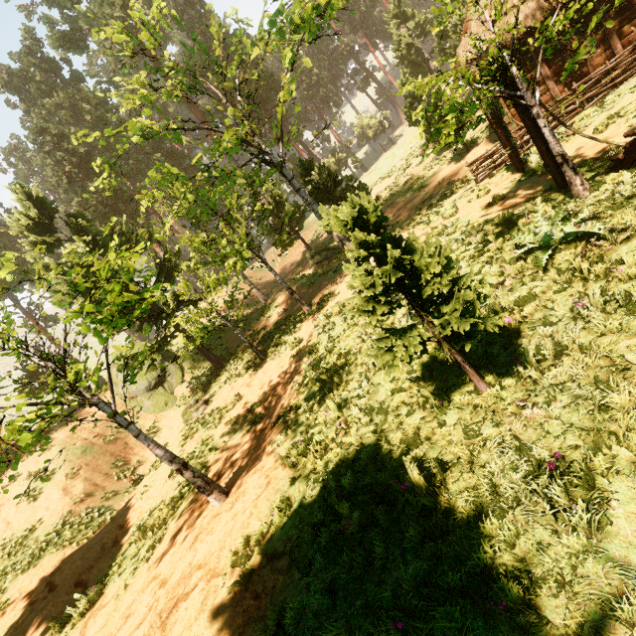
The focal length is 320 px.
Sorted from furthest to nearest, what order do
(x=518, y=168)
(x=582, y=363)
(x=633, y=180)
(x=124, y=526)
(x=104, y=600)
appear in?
(x=518, y=168)
(x=124, y=526)
(x=104, y=600)
(x=633, y=180)
(x=582, y=363)

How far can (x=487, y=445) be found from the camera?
4125mm

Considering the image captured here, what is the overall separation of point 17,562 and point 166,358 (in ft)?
43.2

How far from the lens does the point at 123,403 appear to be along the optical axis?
20641mm

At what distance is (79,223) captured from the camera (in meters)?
15.9

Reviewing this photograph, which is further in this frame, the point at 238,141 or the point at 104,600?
the point at 238,141

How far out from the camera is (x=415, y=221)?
16.3 metres

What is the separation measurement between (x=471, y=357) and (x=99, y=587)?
35.2 feet

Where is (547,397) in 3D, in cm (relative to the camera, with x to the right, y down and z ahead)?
(291, 100, 404)

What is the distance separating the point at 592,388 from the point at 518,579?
7.54 feet

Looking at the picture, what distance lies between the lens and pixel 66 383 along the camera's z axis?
21.2 ft

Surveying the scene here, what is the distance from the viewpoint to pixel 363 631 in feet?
10.7

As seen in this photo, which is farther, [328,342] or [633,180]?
[328,342]

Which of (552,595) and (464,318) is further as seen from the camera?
(464,318)

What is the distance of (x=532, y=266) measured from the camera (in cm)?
608

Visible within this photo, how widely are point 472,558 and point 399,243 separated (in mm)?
3708

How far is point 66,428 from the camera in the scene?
1848cm

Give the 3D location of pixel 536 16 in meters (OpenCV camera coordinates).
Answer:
(8.01, -11.07, 11.67)

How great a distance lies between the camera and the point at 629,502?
294 centimetres

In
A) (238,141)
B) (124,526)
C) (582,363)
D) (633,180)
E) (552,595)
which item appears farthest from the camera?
(238,141)

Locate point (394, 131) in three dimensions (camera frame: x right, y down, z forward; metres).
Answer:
(13.98, -34.26, 58.47)

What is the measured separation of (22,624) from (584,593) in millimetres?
13857

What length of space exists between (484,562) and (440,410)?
240 cm
